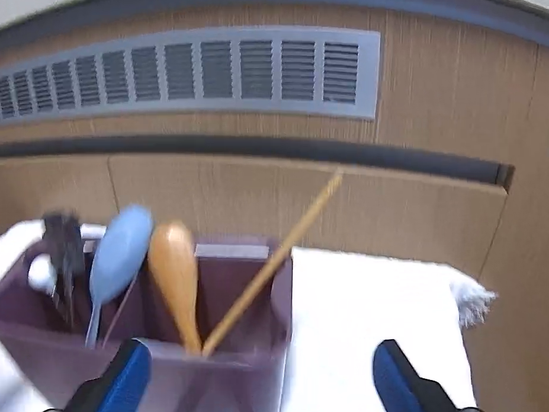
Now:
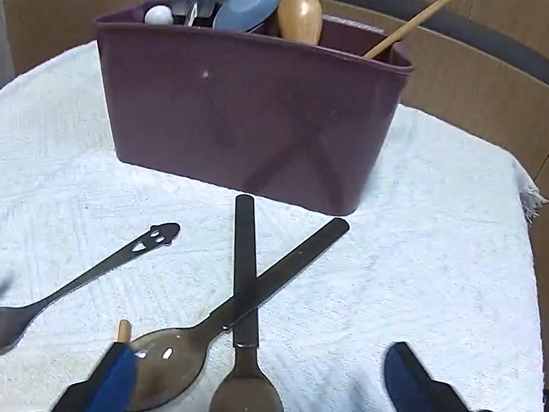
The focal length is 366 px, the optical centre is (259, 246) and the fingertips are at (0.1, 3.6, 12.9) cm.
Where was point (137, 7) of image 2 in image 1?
[20, 261]
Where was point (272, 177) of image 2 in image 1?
out of view
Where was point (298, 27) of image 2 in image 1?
[172, 281]
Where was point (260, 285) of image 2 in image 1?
out of view
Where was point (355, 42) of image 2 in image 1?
[236, 277]
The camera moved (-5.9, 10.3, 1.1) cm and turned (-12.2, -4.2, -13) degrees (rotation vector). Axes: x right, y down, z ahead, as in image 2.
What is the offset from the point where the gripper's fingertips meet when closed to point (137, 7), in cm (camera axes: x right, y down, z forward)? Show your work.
In image 1: (20, 261)
Lens distortion: too large to triangulate
Depth by eye ~ 20.5 cm
Right of the camera ~ -8.5 cm
Down from the camera ~ -16.7 cm
From the fingertips = (right, down, depth) - fingertips = (-8.5, -16.7, 20.5) - (0.1, 3.6, 12.9) = (-8.6, -20.3, 7.6) cm
Between the fingers? no
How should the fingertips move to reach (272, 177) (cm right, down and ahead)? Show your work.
In image 1: out of view, so can't triangulate
Depth by eye ~ 22.2 cm
Right of the camera = (x - centre x) * depth / focal length = (272 - 259) * 22.2 / 366 = 0.8 cm
Down from the camera = (y - centre y) * depth / focal length = (177 - 246) * 22.2 / 366 = -4.2 cm
From the fingertips = (right, down, depth) - fingertips = (0.8, -4.2, 22.2) - (0.1, 3.6, 12.9) = (0.7, -7.8, 9.3) cm
Between the fingers? no
